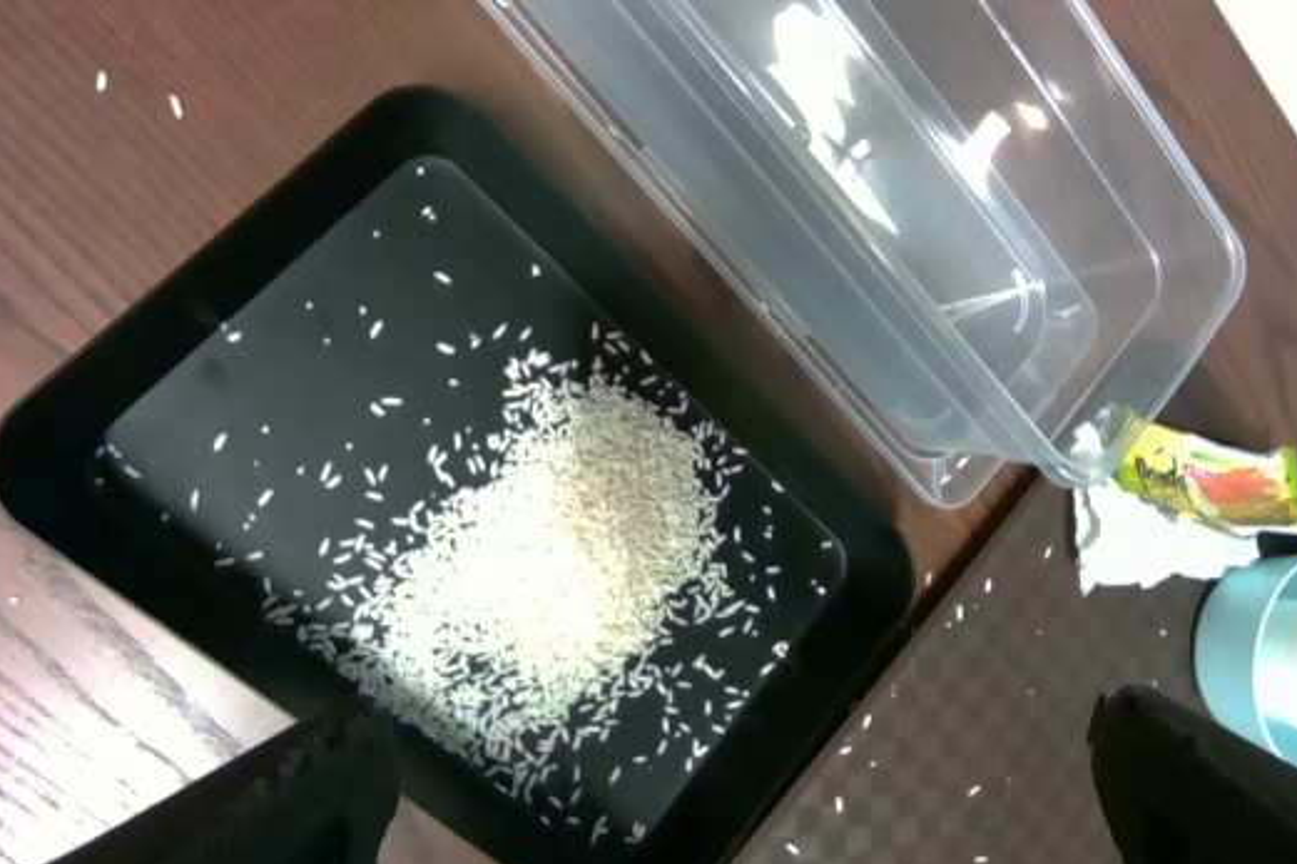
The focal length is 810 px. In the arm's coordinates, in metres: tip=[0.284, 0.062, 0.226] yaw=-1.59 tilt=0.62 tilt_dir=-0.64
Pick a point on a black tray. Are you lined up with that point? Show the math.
Black tray: pixel (165, 384)
Going straight down, the gripper lands at: (501, 553)
Gap right in the picture ≈ -0.111 m
Gap up in the picture ≈ 0.060 m
Picture right, in the arm's axes = (cos(yaw), sin(yaw)) = (cos(-1.59), sin(-1.59)) = (-0.019, -1.000)
Picture up, in the arm's axes = (-sin(yaw), cos(yaw)) = (1.000, -0.019)
Move = gap right × picture right + gap up × picture up = -0.111 × (-0.019, -1.000) + 0.060 × (1.000, -0.019) = (0.062, 0.110) m
Goal = tip + move = (0.284, 0.062) + (0.062, 0.110) = (0.346, 0.172) m
Distance to move = √(0.062² + 0.110²) = 0.126 m
Lined up (within 0.02 m)? 0.126 ≥ 0.02, so no
